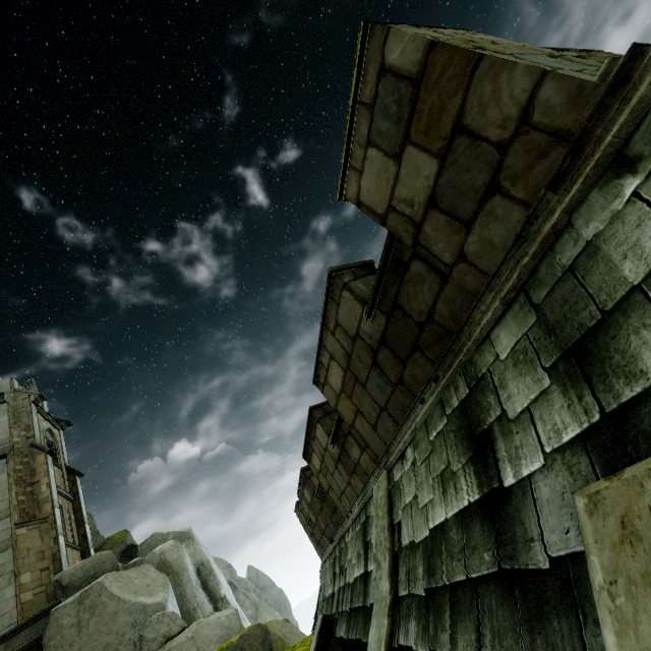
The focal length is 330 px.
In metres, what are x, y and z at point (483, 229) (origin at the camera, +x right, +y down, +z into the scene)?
(1.10, -0.67, 2.26)

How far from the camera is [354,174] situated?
10.3 feet

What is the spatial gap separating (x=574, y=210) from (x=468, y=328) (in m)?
1.20

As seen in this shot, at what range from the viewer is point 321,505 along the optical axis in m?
8.96

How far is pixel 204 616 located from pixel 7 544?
10955 millimetres

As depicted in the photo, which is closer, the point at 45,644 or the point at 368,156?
the point at 368,156

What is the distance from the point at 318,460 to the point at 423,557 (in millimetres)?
4944

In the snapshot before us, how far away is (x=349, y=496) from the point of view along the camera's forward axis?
6.77m

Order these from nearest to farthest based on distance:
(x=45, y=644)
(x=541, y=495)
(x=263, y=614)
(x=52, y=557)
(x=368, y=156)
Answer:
(x=541, y=495) → (x=368, y=156) → (x=45, y=644) → (x=52, y=557) → (x=263, y=614)

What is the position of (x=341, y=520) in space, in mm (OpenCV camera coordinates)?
(383, 4731, 7906)

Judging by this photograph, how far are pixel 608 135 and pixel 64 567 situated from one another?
1021 inches

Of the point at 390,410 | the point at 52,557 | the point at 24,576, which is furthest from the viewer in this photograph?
the point at 52,557

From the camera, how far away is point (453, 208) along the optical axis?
7.86ft

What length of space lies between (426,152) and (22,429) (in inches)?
1159

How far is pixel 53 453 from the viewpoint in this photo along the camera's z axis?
21.3 m

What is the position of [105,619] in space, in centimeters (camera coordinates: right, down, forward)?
(-980, 1311, 1449)

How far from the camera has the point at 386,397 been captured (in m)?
4.16

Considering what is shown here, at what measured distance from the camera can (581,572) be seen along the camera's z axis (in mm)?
1320

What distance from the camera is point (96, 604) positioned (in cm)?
1485

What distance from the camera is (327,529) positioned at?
9.51 meters

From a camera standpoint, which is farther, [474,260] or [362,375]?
[362,375]

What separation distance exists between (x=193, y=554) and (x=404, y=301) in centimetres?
2773
